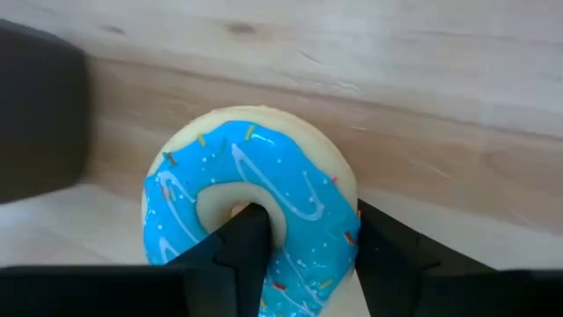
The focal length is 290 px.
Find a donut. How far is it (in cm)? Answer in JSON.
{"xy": [249, 154], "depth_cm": 8.6}
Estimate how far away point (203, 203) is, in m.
0.093
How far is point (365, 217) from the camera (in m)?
0.087
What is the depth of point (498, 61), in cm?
10.8
